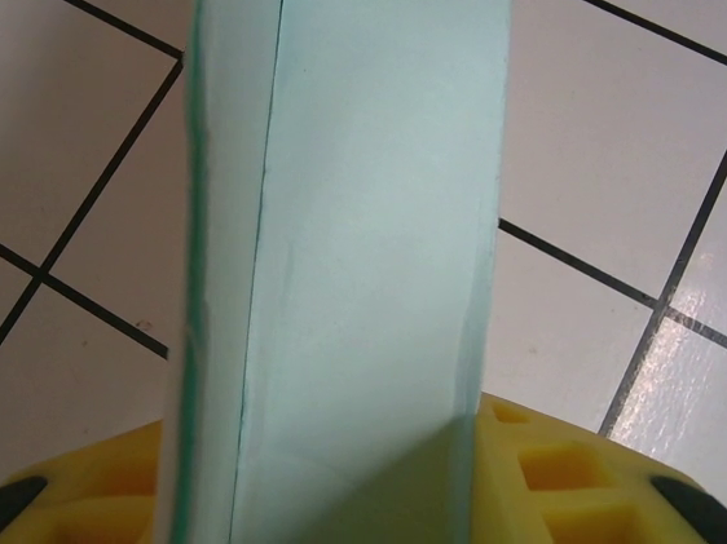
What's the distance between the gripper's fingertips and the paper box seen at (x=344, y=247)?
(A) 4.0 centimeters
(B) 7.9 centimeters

(A)

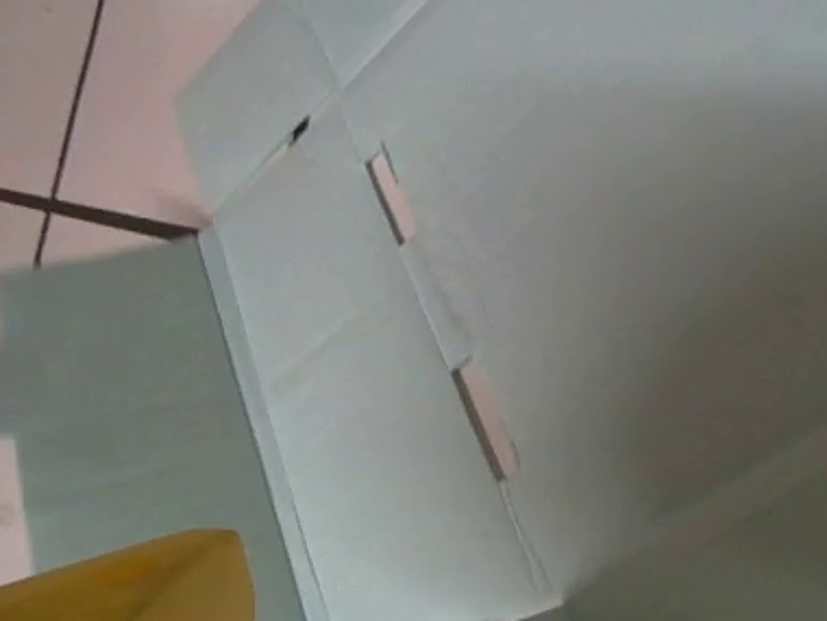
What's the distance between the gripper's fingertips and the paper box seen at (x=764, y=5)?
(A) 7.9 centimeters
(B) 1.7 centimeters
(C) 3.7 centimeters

(A)

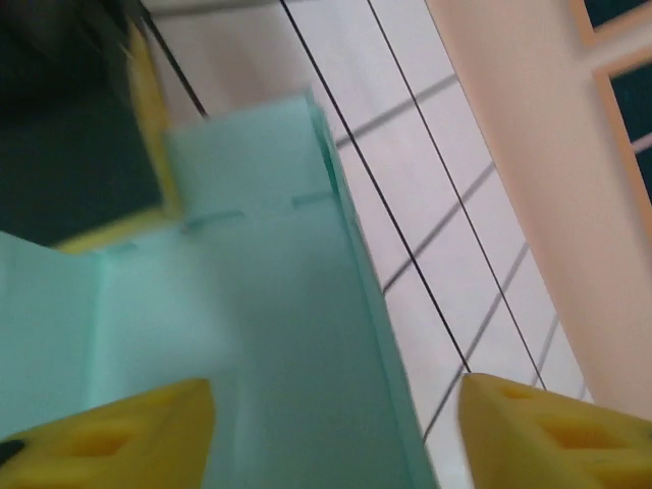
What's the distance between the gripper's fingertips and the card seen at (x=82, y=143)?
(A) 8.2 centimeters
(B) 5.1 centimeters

(A)

